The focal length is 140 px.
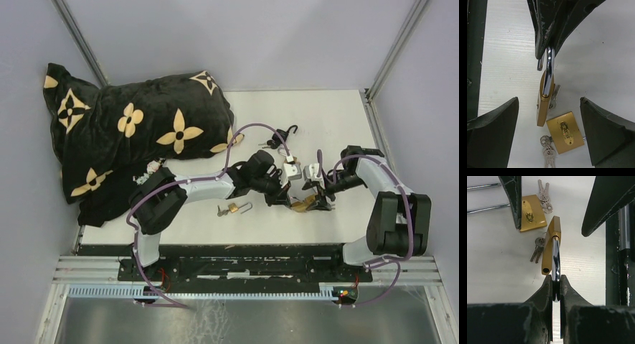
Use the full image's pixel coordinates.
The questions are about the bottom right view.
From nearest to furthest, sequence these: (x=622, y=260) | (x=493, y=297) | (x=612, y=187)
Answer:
(x=612, y=187), (x=493, y=297), (x=622, y=260)

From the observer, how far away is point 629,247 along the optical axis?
0.263 m

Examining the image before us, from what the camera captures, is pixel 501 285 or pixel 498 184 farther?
pixel 498 184

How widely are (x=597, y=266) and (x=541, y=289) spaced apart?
0.171m

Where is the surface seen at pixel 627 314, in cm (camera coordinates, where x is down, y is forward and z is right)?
(1.3, 3.2, 1.8)

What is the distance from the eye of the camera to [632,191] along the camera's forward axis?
0.090 meters

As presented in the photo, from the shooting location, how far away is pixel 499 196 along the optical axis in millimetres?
226

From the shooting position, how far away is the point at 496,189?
227 mm

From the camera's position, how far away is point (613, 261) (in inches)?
10.73

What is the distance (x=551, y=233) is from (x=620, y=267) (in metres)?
0.188

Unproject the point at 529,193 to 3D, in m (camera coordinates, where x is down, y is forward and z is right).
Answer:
(-0.117, 0.239, -0.037)

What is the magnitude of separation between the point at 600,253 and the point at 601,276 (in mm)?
41

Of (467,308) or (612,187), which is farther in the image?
(612,187)

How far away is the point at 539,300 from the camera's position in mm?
82

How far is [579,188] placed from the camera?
264 mm

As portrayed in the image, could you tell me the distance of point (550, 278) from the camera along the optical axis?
0.129 meters

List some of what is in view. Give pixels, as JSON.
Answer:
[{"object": "brass padlock", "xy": [550, 246]}]

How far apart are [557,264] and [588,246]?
143mm
